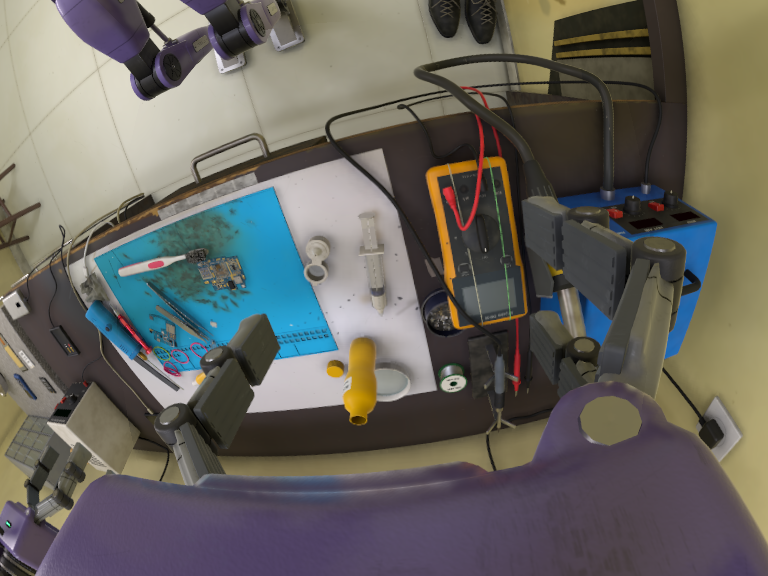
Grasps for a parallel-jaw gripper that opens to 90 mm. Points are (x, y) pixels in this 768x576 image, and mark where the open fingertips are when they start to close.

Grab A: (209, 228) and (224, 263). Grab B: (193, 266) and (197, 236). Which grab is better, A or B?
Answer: B

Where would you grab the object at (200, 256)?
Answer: [[193, 240], [204, 265]]

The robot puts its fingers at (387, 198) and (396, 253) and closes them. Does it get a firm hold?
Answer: No

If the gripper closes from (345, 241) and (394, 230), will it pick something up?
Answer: Yes

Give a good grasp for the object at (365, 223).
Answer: [[354, 232], [384, 229]]

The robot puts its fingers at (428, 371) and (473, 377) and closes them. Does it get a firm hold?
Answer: No

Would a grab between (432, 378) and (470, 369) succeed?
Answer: Yes

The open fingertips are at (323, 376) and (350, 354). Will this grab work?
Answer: No

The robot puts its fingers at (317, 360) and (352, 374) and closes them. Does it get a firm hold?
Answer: Yes

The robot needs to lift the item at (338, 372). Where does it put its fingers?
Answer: [[321, 364], [350, 368]]

